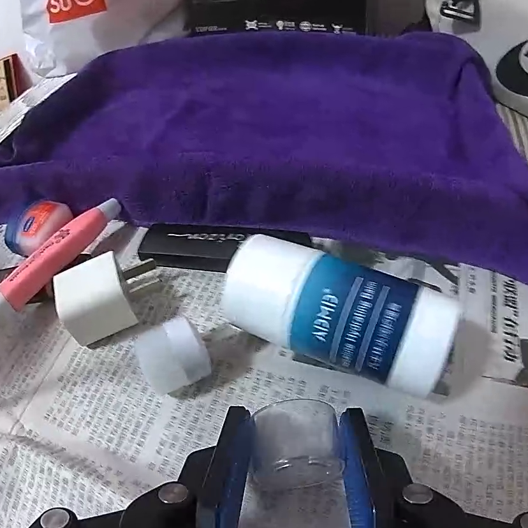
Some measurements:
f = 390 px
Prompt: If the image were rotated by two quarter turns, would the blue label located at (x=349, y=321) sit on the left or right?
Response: left

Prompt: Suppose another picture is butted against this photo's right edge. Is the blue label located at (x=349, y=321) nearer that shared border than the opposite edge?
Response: yes

